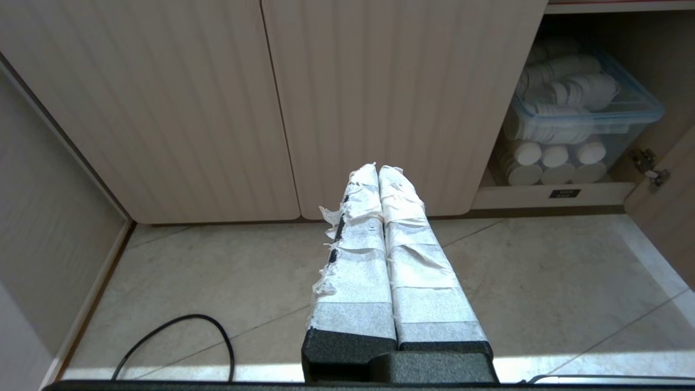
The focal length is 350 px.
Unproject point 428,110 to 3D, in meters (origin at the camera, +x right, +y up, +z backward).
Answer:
(0.150, 0.170, -0.660)

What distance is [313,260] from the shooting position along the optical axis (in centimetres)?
87.7

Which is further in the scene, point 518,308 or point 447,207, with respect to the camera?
point 447,207

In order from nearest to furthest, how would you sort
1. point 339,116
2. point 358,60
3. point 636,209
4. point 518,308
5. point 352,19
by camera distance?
point 352,19, point 358,60, point 339,116, point 518,308, point 636,209

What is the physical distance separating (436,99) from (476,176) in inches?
9.62

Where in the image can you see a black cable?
(192,316)

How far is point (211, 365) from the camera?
715mm

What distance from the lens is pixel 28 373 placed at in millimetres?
654

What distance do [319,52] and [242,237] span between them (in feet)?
1.773

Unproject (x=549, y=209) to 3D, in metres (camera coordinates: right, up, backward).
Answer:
(0.547, -0.020, -0.956)

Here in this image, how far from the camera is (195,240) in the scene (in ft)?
3.020

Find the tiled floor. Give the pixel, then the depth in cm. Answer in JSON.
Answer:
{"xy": [271, 271], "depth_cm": 85.9}

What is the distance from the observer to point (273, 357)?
0.726 m

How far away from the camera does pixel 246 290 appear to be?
0.826 metres

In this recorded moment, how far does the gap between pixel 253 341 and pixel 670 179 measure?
38.27 inches

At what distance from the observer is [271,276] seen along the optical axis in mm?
852

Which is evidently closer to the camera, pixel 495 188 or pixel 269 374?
pixel 269 374

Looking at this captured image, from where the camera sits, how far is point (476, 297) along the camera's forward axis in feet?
2.642

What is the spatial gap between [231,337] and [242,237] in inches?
10.26
